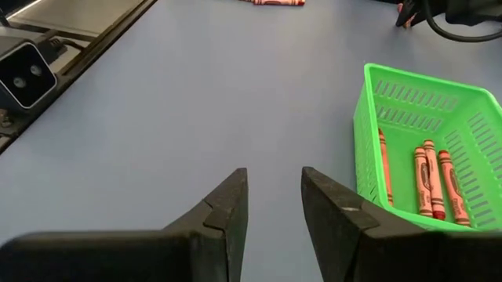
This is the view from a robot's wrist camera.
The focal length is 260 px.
**Move the end effector until it points at the red crayon located at <436, 192> — how far in each direction, sideways and vertical? In millimetres, please.**
right: 141 and down: 57

**please estimate depth for the orange crayon located at <445, 159>
In millimetres, please. Number only.**
228

**Based on this wrist cam shot, is the orange crayon located at <445, 159> left of where the TCP is now? Reply YES or NO.**
NO

**How far does the hand have to reach forward to get level with the green tray located at <422, 106>? In millimetres, please. Number only.**
144

**Which way, and how far, should the hand shift sideways to be centered on the green tray located at <422, 106>? In millimetres, please.**
right: 154

**How much farther forward along the gripper's axis is the red crayon located at <436, 192> than the fingertips? In millimetres, please. Number only.**
83

